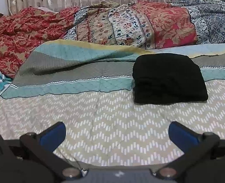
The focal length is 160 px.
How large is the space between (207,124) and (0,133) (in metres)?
0.57

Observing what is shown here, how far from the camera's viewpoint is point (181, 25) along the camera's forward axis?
675mm

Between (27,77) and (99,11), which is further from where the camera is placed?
(99,11)

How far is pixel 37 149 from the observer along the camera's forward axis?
7.6 cm

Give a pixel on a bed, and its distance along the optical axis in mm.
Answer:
(93, 132), 373 mm

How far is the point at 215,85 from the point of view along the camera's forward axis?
0.42m

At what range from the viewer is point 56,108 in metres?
0.47

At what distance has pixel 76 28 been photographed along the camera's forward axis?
83.2cm

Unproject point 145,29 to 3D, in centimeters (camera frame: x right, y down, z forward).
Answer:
(14.2, -27.1, 67.3)

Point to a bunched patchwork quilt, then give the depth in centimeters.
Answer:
(137,26), 68.5 centimeters

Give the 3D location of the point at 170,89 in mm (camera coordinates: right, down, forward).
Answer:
(153, -6, 413)

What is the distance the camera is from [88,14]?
2.954 ft

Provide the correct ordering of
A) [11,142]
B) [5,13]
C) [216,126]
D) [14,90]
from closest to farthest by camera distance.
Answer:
[11,142], [216,126], [14,90], [5,13]

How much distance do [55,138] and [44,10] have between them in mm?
1197

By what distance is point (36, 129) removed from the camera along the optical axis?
0.40 meters

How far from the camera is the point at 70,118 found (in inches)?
16.59

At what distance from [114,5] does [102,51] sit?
45.7cm

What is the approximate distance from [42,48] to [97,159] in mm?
674

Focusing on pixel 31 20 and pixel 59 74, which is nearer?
pixel 59 74

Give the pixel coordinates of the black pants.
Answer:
(167, 79)
